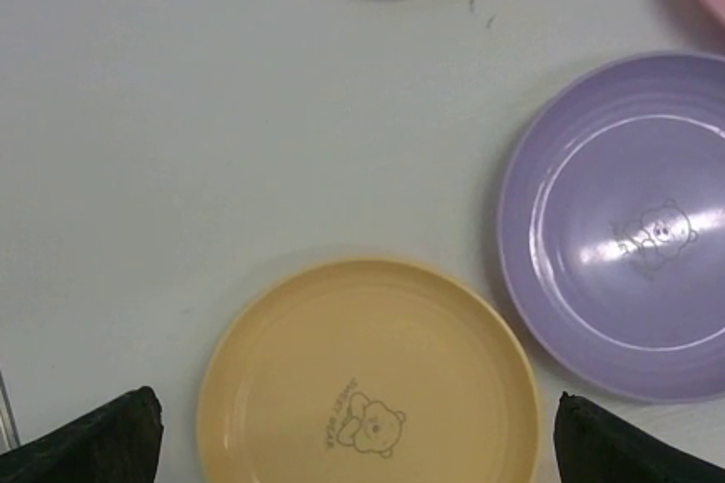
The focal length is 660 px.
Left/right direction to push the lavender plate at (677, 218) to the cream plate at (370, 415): left.
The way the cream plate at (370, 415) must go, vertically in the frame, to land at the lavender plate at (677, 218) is up.
